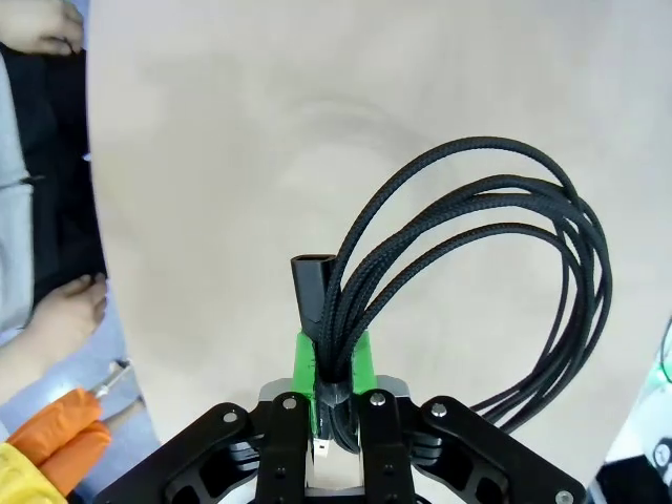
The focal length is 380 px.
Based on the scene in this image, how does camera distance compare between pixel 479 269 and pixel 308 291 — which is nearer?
pixel 308 291

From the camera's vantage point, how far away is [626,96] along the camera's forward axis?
233 mm

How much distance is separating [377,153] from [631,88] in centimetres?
23.7

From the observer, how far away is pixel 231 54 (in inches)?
10.38

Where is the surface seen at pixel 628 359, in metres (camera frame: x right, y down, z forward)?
(0.320, 0.110, 0.316)

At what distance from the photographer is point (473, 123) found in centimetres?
26.3

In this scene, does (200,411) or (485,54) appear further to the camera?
(200,411)

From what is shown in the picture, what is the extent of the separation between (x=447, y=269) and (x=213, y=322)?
222 millimetres

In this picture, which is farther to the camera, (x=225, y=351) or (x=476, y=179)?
(x=225, y=351)

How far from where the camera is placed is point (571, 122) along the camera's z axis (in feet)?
0.822

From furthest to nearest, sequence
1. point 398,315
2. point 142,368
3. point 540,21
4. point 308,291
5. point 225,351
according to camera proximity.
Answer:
1. point 142,368
2. point 225,351
3. point 398,315
4. point 540,21
5. point 308,291

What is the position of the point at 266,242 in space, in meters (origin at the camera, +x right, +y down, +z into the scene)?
(-0.058, -0.014, 0.316)

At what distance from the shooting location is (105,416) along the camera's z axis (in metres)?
1.656

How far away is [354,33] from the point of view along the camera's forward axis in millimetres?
249

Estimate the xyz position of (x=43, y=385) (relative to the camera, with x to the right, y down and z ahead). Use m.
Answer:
(-1.796, 0.785, 1.752)

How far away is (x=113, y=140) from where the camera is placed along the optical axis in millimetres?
298

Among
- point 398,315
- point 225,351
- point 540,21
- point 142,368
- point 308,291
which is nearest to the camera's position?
point 308,291

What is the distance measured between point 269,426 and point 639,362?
42.7 centimetres

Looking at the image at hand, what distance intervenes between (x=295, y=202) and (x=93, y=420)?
1.522 m

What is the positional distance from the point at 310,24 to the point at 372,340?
0.890ft

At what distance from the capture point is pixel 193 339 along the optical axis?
0.362m

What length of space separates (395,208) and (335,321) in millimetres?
173

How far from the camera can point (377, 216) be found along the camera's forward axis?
0.298 meters
